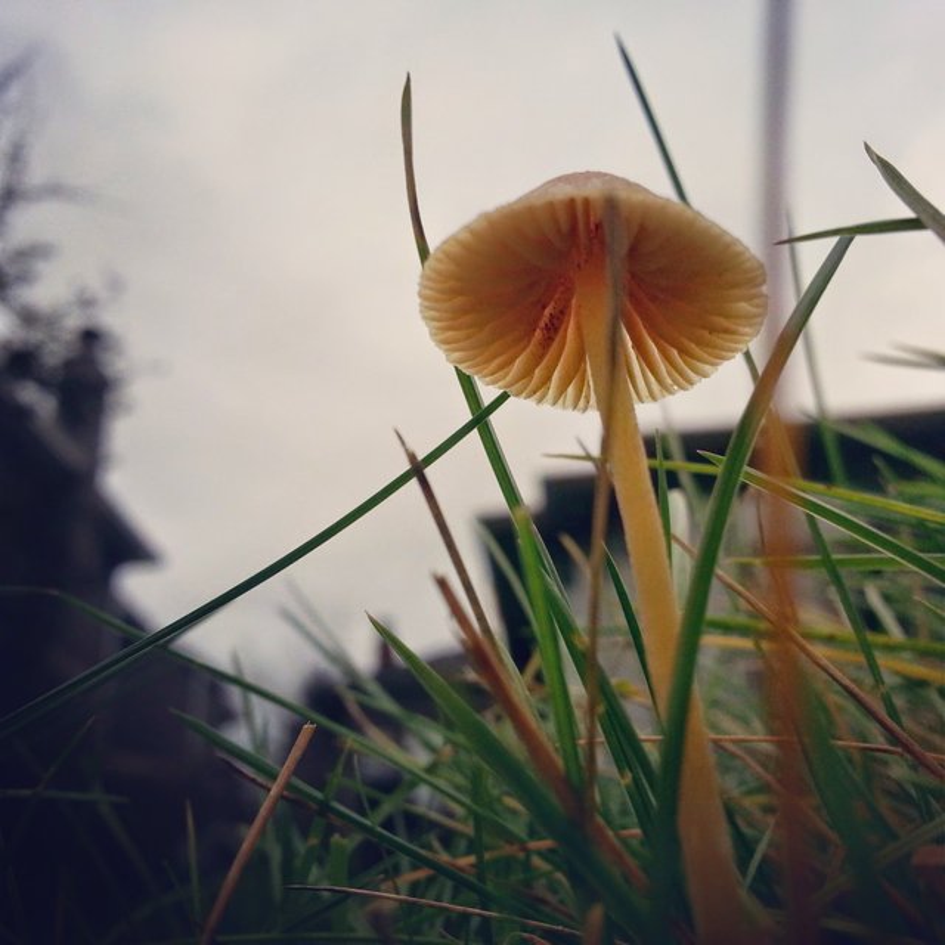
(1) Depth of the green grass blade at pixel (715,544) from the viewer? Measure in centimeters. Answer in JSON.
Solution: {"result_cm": 6.5}
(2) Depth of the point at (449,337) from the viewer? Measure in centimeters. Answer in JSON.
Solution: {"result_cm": 9.7}
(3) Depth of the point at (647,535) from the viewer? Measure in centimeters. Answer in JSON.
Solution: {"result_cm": 7.7}
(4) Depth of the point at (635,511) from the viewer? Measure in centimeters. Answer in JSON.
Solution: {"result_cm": 7.7}
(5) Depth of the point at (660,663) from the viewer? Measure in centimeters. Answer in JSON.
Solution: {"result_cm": 7.4}
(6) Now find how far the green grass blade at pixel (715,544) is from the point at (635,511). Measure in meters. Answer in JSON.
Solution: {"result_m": 0.013}
